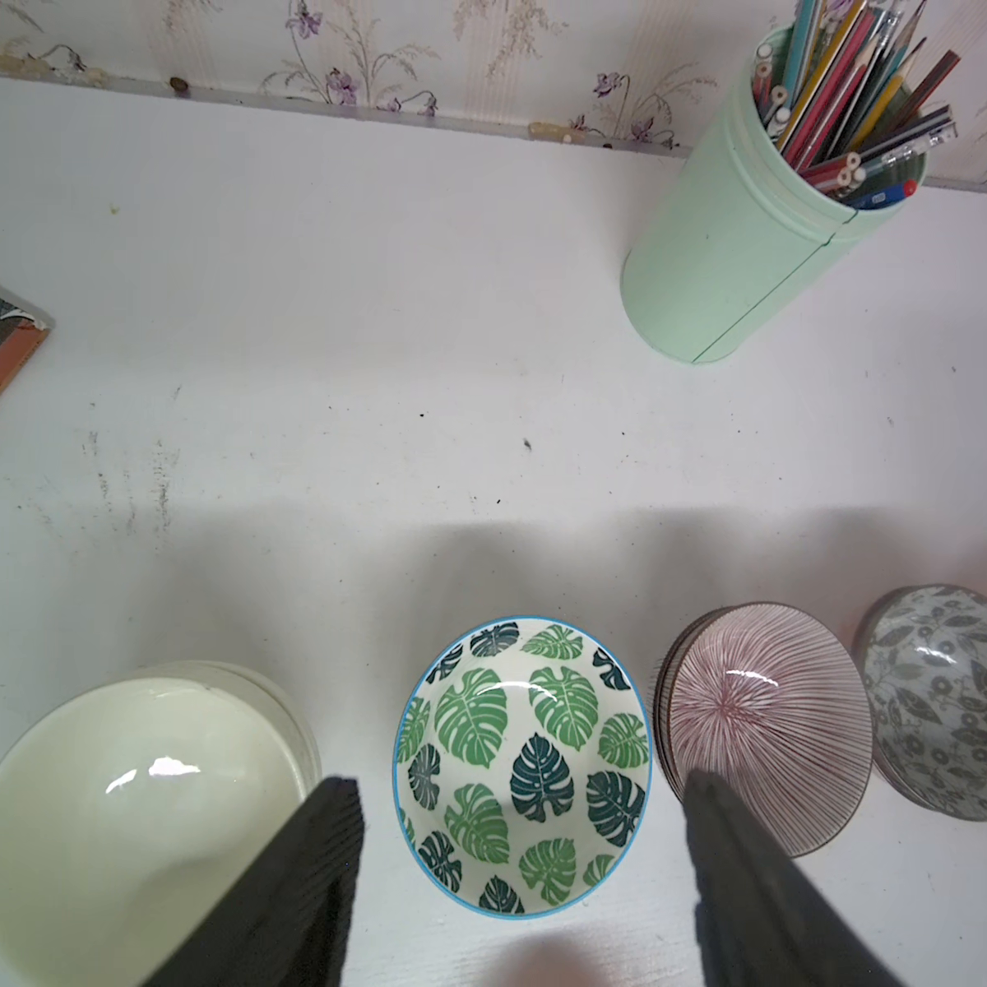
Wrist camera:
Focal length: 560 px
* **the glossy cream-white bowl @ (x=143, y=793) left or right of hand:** left
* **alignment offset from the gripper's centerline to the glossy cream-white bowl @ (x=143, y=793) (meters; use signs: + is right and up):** (-0.17, -0.13)
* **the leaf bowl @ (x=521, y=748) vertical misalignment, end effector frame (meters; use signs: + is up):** -0.16
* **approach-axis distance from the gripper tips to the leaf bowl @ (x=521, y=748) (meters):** 0.14
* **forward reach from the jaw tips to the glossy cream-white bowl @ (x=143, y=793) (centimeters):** 10
